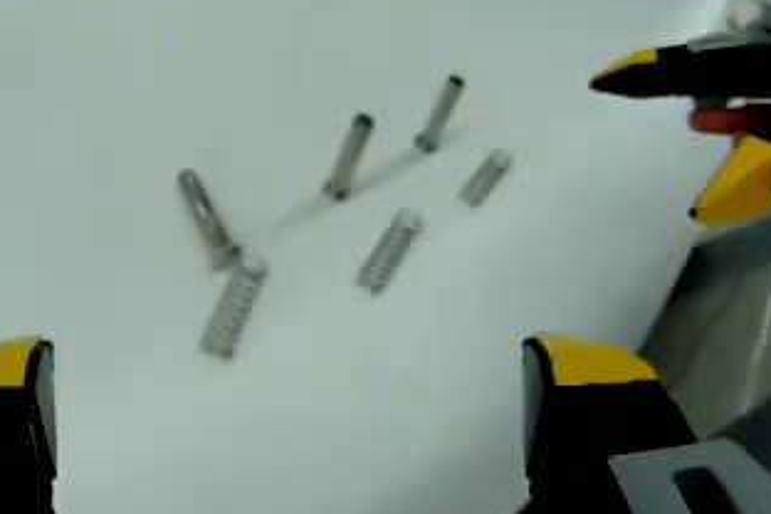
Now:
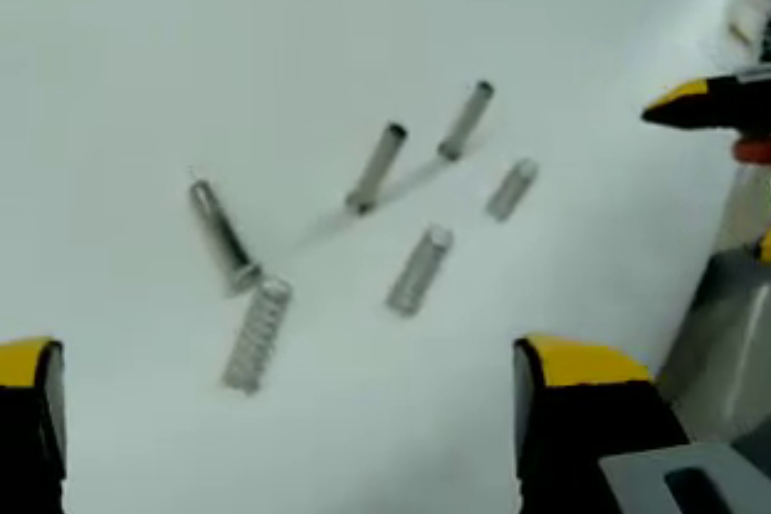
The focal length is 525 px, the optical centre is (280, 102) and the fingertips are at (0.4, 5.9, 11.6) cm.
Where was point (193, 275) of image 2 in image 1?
[178, 256]
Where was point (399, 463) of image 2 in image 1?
[366, 429]
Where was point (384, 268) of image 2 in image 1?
[356, 248]
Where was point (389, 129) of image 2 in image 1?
[357, 119]
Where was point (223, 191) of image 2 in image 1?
[208, 180]
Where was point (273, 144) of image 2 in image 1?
[255, 138]
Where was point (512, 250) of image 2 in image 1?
[485, 234]
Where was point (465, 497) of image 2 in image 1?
[431, 464]
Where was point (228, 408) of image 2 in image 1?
[206, 376]
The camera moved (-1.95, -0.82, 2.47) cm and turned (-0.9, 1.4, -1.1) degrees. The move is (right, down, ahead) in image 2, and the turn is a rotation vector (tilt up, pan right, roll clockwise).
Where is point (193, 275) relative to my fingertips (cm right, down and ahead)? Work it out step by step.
Match in image 1: (178, 256)
Lens distortion: small
Without the rotation = (178, 256) rotated by (0.9, -1.4, 1.1) degrees = (162, 246)
Shift in x = 162 − 193 = -31 px
Pixels from centre = 162 − 280 = -118 px
Depth = (focal length × move right − pixels from centre × move ahead) ÷ shift = (525 × (-1.95) − (-118) × 2.47) ÷ (-31) = (-1023.75 − (-291.46)) ÷ (-31) = -732.29 ÷ (-31) = 23.6 cm
Right of the camera ≈ -4.0 cm
Down from the camera ≈ 8.2 cm
From the fingertips = (right, down, depth) − fingertips = (-4.0, 8.2, 23.6) − (0.4, 5.9, 11.6) = (-4.4, 2.3, 12.0) cm
Between the fingers? no
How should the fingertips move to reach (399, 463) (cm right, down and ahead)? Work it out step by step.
Match in image 1: (366, 429)
Lens distortion: too large to triangulate
Estimated depth ≈ 18.0 cm
Right of the camera ≈ 5.0 cm
Down from the camera ≈ 15.3 cm
From the fingertips = (right, down, depth) − fingertips = (5.0, 15.3, 18.0) − (0.4, 5.9, 11.6) = (4.6, 9.4, 6.4) cm
Between the fingers? no
